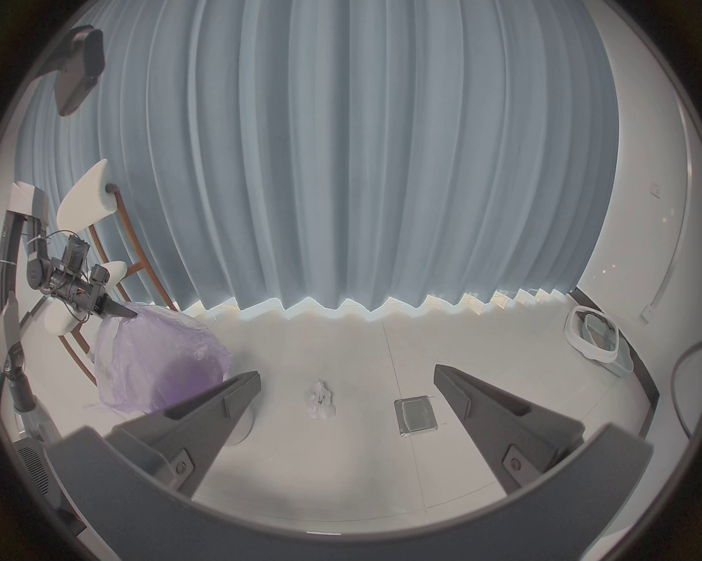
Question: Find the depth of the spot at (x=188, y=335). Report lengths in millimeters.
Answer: 314 mm.

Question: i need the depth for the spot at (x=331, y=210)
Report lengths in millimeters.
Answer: About 592 mm from the camera.

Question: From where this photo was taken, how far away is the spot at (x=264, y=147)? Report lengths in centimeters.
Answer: Roughly 47.0 cm from the viewpoint.

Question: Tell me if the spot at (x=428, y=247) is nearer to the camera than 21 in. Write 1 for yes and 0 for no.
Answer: 0

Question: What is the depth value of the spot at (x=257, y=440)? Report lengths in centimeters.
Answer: Close to 41.5 cm.

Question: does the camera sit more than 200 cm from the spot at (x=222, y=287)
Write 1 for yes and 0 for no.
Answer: 0

